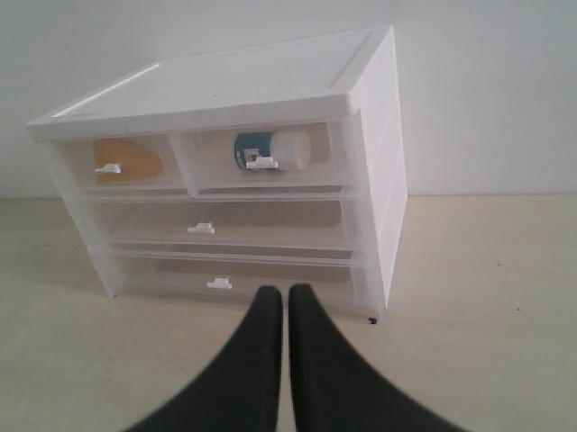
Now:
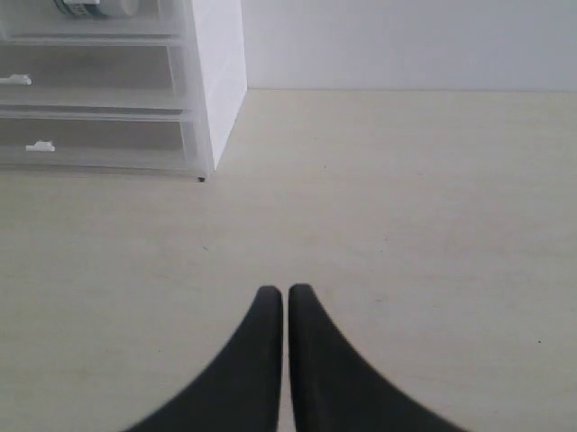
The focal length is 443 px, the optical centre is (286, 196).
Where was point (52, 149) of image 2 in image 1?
[229, 287]
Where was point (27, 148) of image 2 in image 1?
[208, 285]
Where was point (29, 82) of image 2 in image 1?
[213, 231]
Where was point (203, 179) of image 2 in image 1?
[374, 321]
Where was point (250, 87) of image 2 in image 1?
[410, 194]
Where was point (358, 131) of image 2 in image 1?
[552, 254]
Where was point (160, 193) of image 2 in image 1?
hidden
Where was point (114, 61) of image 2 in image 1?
[288, 210]
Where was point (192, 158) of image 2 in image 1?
[362, 298]
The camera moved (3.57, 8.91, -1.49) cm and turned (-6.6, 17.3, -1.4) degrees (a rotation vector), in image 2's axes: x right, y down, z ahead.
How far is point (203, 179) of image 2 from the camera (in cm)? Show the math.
Match in image 1: (374, 321)
Lens distortion: small
With the camera's turn undone = (374, 321) rotated by (6.6, -17.3, 1.4) degrees = (236, 266)
Shift in y = 266 − 179 = 87 px
Pixels from centre = 266 − 196 = 70 px
Depth = (focal length × move down − pixels from centre × move ahead) ÷ shift = (443 × 8.91 − 70 × (-1.49)) ÷ 87 = (3947.13 − (-104.3)) ÷ 87 = 4051.43 ÷ 87 = 46.6 cm
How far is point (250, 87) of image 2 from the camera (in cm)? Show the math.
Match in image 1: (410, 194)
Lens distortion: small
With the camera's turn undone = (410, 194) rotated by (6.6, -17.3, 1.4) degrees = (274, 145)
Shift in y = 145 − 87 = 58 px
Pixels from centre = 145 − 196 = -51 px
Depth = (focal length × move down − pixels from centre × move ahead) ÷ shift = (443 × 8.91 − (-51) × (-1.49)) ÷ 58 = (3947.13 − 75.99) ÷ 58 = 3871.14 ÷ 58 = 66.7 cm
